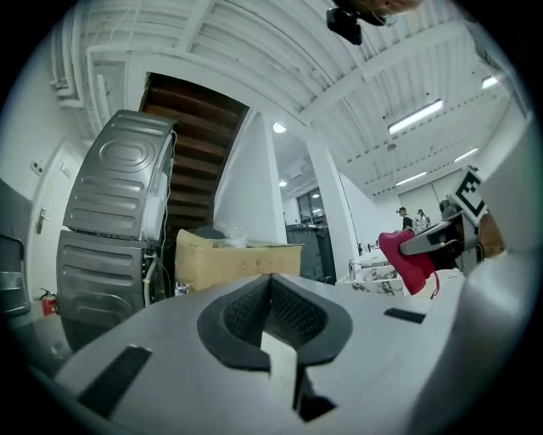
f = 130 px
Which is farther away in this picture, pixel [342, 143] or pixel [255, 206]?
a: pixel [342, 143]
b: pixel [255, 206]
a
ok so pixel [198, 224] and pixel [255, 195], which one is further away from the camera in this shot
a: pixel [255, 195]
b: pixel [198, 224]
b
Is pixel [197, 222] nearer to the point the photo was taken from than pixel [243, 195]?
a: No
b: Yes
a
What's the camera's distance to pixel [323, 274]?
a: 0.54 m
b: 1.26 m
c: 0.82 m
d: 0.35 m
b
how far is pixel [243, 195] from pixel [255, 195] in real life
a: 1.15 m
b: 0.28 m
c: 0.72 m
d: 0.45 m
b
